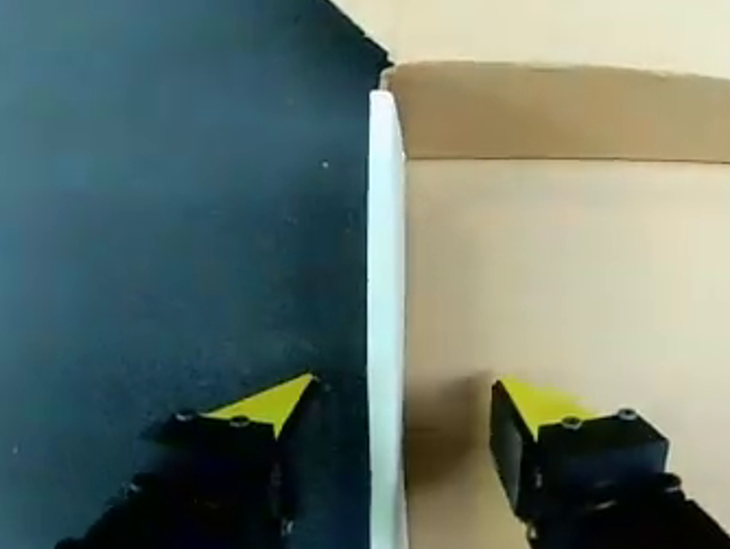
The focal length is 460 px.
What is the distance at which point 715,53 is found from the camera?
0.062 meters

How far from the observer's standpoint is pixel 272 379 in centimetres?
12.4

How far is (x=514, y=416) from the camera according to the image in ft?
0.280

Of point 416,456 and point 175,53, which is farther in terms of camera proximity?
point 175,53

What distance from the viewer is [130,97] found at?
13.9cm

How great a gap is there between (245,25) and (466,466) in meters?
0.150

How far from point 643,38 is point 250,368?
0.124 metres

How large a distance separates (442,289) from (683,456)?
88 mm

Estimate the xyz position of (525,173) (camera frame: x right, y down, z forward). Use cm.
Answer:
(4.1, -2.6, 11.2)

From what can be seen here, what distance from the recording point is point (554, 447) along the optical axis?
0.225ft

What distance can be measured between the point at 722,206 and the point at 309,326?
12.4cm

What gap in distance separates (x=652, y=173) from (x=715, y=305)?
0.043 m

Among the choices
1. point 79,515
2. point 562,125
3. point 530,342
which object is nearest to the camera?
point 562,125

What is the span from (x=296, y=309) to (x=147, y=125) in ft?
0.263

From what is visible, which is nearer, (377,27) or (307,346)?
(377,27)

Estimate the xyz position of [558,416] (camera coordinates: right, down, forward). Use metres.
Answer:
(0.036, 0.028, 0.080)

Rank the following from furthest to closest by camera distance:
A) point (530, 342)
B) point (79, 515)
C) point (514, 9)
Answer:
point (79, 515) > point (530, 342) > point (514, 9)

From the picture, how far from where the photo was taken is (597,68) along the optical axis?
68mm

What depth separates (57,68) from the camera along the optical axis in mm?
148

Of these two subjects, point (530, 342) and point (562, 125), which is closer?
point (562, 125)

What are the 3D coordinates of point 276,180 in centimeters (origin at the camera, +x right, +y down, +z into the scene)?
(-2.5, -2.6, 12.8)

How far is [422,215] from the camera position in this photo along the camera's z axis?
0.384ft

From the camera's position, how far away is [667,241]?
4.19 inches
